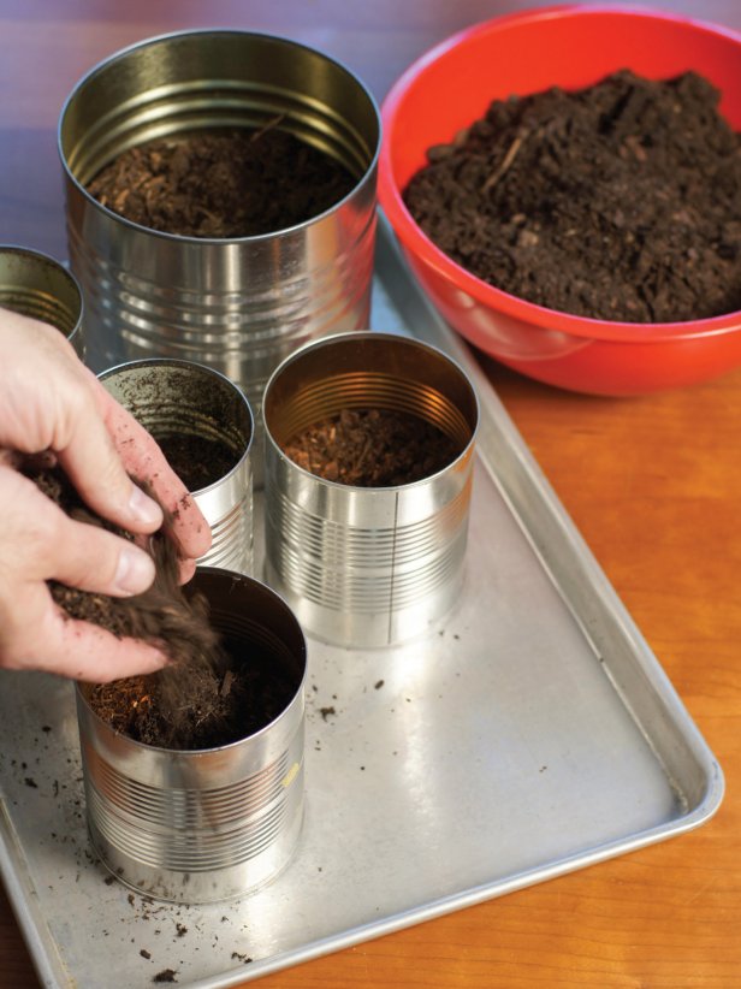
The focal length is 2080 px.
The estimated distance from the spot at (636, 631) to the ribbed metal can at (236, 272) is 26.5 cm.
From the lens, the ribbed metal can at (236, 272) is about 99.2 cm away.
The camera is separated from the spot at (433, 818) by 97.4 cm.
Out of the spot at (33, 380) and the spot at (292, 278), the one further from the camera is the spot at (292, 278).
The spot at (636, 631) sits 103.4 cm from the camera.
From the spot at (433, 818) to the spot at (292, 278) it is 26.7 cm.
